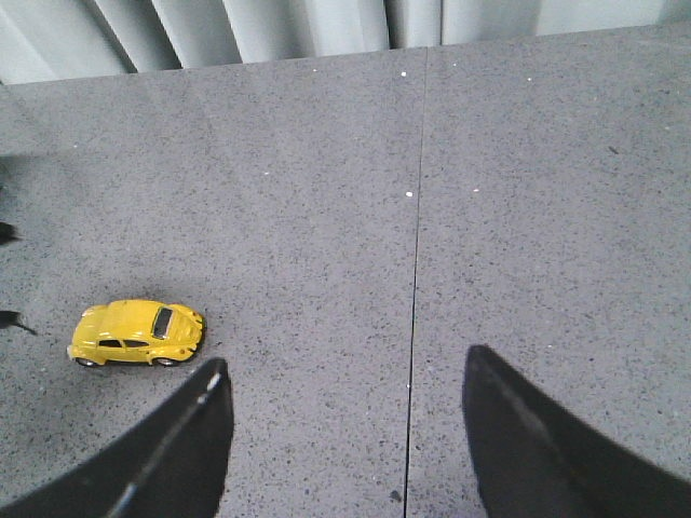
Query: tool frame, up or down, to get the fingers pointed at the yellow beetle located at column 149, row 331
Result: Down.
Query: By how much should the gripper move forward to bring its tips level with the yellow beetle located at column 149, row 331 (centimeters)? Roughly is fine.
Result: 25 cm.
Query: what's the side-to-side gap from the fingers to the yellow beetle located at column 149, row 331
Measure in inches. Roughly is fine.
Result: Left by 6 in.
